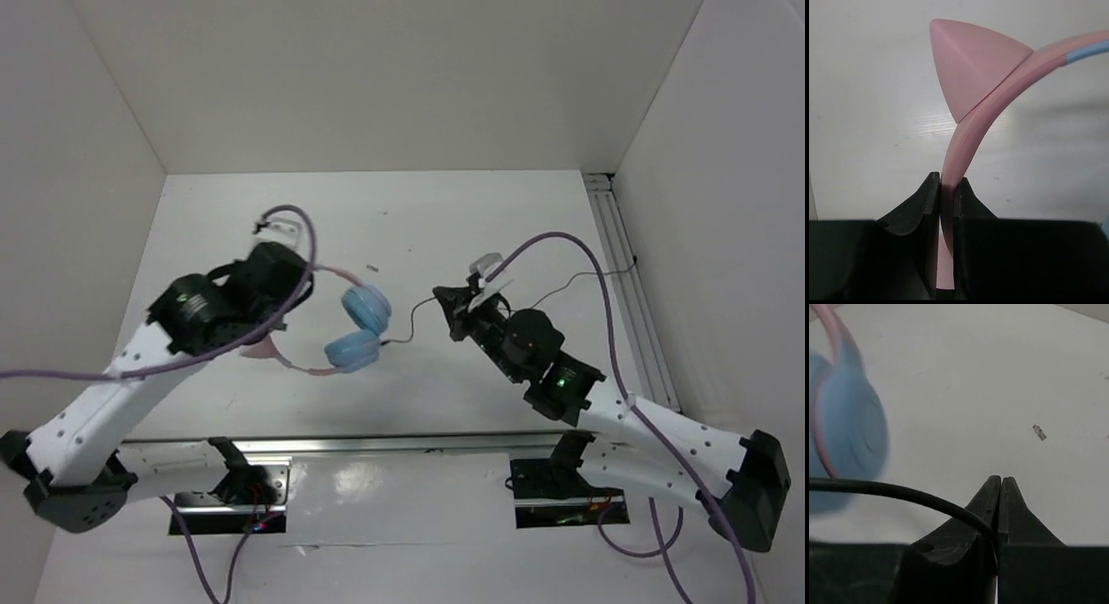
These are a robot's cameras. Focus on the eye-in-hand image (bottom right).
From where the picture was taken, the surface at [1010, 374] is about 57.9 cm away.
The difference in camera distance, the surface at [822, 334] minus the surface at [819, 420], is 53.1 cm.
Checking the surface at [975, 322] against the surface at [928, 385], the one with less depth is the surface at [928, 385].
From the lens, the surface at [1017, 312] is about 69.4 cm away.
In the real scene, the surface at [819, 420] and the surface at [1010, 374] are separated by 44.0 cm, point to point.
